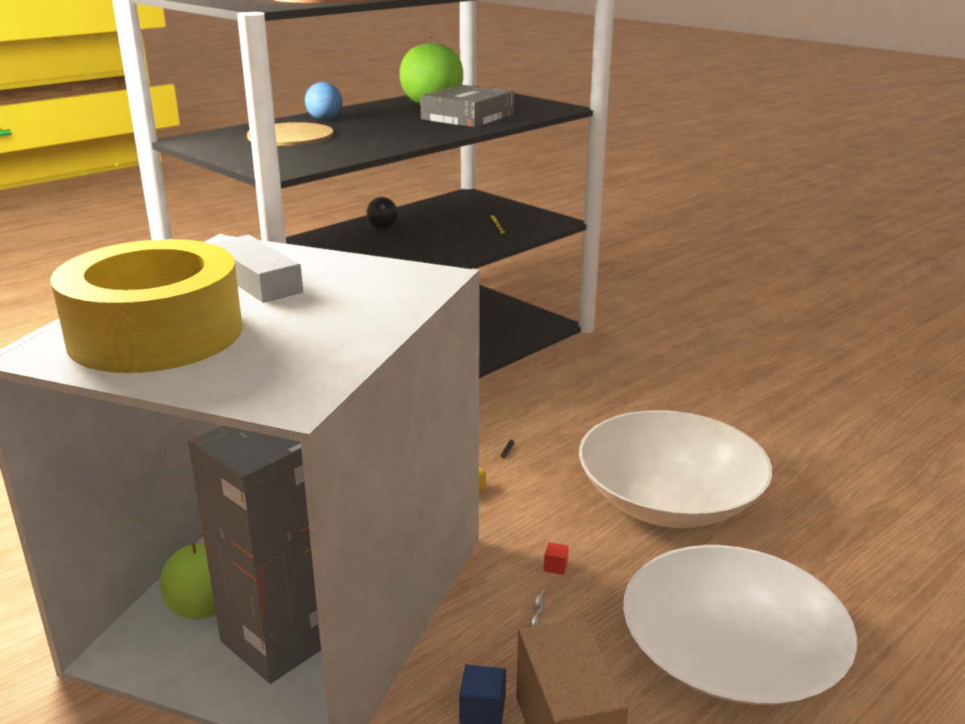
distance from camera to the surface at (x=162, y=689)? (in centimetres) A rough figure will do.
69cm.
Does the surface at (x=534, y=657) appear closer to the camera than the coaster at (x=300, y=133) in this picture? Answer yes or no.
Yes.
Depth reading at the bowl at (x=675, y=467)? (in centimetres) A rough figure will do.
97cm.
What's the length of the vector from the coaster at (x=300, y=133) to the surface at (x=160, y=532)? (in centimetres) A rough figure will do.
45cm.
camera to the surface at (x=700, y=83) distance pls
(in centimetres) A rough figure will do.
297cm.
